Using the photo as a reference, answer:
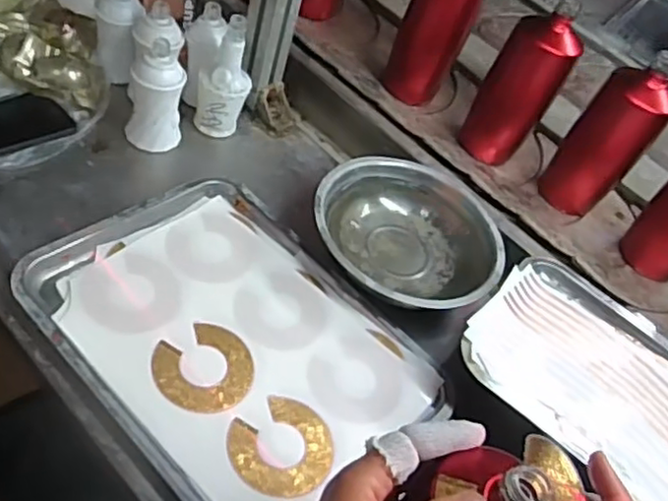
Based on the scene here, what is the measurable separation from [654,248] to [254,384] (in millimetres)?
519

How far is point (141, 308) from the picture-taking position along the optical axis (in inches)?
22.99

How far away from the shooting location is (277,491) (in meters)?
0.514

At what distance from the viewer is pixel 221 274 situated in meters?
0.642

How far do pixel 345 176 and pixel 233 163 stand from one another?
0.141 m

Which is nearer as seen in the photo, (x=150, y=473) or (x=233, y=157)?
(x=150, y=473)

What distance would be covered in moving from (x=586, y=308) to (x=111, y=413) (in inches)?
18.52

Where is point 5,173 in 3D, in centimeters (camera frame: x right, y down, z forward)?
(-32.6, -7.6, 64.9)

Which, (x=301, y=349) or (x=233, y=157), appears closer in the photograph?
(x=301, y=349)

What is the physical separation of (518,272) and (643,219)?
234 millimetres

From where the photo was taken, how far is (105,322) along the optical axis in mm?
564

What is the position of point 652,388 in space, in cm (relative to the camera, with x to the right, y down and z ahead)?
(30.7, 13.3, 65.0)

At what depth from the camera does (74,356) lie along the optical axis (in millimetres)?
526

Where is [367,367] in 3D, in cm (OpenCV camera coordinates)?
(3.0, 10.8, 61.3)

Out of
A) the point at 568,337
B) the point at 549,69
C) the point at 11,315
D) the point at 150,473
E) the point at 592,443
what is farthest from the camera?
the point at 549,69

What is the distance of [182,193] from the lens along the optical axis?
2.217 feet

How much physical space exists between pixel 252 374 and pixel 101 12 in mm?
449

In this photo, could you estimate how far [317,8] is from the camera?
942 mm

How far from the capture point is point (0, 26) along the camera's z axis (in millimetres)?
723

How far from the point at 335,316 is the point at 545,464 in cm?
28.7

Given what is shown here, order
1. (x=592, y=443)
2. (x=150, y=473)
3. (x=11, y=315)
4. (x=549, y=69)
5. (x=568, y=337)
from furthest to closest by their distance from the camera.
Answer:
(x=549, y=69), (x=568, y=337), (x=592, y=443), (x=11, y=315), (x=150, y=473)

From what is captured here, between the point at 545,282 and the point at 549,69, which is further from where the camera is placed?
the point at 549,69

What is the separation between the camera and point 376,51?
3.122ft
